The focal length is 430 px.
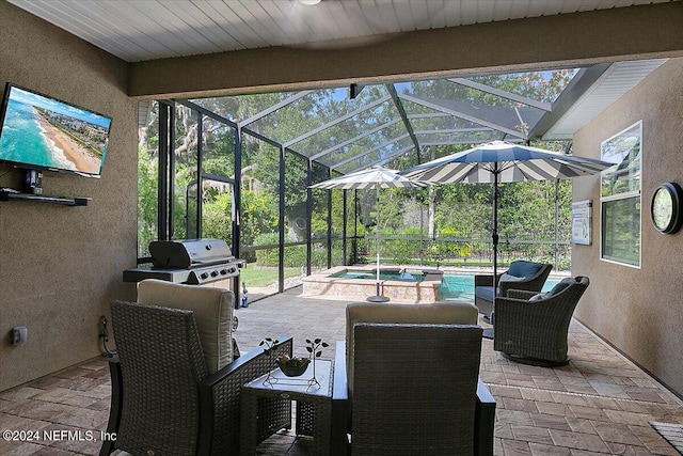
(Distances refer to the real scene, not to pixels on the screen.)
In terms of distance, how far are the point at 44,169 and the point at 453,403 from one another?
351cm

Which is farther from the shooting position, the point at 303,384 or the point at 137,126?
the point at 137,126

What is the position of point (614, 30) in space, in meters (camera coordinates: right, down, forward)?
(2.05, -1.49, 3.23)

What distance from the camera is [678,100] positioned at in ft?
11.4

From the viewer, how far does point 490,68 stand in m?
3.58

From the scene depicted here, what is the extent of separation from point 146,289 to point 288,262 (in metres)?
6.13

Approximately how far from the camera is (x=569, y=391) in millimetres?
3508

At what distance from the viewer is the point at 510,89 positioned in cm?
571

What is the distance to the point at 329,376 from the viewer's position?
2.35 metres

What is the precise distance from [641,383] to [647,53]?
270cm

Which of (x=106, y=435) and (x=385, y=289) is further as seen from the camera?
(x=385, y=289)

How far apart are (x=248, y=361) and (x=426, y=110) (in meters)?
6.18

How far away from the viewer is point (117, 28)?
3.65m

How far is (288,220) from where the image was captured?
8.52 meters

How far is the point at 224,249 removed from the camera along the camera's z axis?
5.15 m

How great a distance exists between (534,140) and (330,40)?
185 inches

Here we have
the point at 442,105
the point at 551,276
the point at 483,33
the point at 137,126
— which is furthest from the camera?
the point at 551,276

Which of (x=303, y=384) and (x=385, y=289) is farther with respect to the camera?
(x=385, y=289)

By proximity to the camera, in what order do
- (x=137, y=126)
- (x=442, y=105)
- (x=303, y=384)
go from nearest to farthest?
1. (x=303, y=384)
2. (x=137, y=126)
3. (x=442, y=105)

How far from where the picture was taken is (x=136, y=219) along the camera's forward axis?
4.63m

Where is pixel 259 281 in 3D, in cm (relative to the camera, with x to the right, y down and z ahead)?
(-144, 94, 755)

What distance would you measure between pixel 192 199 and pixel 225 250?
0.93 meters

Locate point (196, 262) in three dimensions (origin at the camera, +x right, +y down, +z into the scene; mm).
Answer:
(-1512, 357, 4484)
